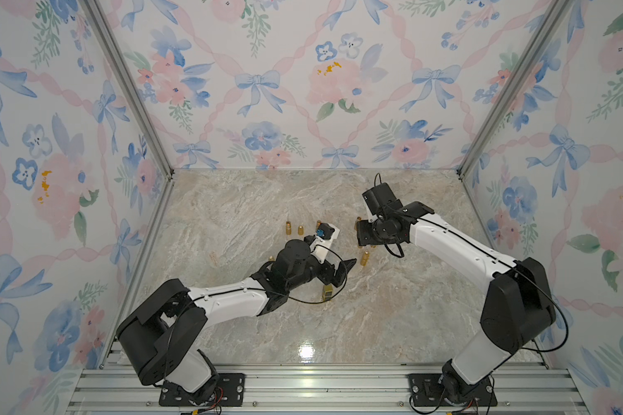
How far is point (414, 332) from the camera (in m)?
0.85
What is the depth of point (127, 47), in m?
0.90
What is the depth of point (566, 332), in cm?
44.4
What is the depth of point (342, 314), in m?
0.88
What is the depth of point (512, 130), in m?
0.99
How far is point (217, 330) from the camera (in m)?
0.85
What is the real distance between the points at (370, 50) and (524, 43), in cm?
43.7
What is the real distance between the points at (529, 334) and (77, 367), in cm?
96.9
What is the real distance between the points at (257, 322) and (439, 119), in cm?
90.2
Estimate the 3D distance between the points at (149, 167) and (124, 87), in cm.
30.1
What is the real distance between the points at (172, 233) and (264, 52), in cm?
65.4
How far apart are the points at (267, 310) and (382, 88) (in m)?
0.77
